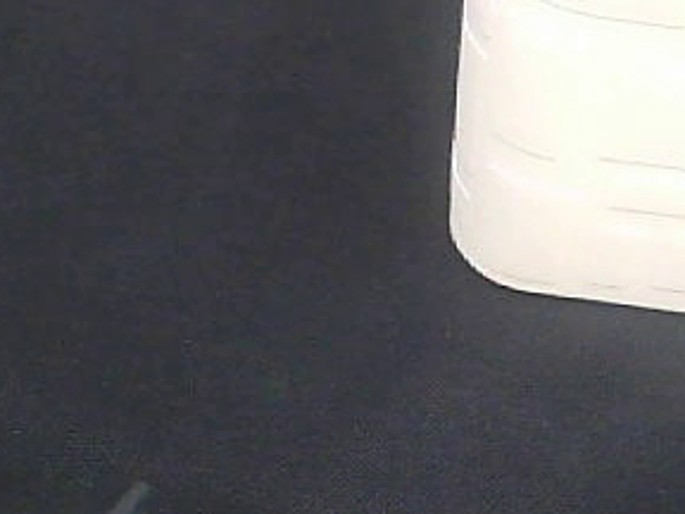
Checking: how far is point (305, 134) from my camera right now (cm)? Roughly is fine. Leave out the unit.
49
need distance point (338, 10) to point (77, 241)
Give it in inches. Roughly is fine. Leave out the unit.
7
